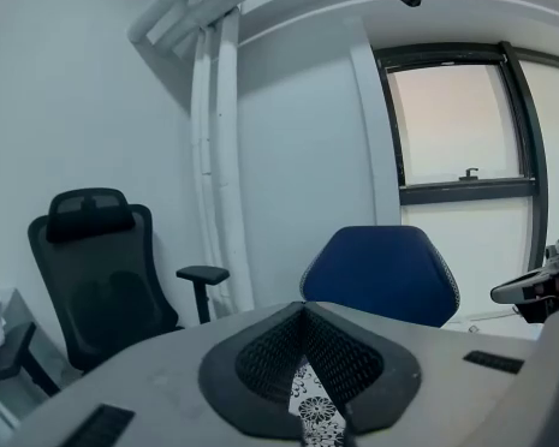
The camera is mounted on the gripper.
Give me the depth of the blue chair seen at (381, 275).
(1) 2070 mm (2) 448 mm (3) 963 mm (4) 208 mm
2

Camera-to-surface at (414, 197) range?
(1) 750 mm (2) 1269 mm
1

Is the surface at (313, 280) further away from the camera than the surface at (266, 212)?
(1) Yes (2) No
2

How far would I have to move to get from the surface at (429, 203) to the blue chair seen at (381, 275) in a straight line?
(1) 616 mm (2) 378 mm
1

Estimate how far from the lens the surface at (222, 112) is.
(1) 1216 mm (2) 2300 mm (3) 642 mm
3

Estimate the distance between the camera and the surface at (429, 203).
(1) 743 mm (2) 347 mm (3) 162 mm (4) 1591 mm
1

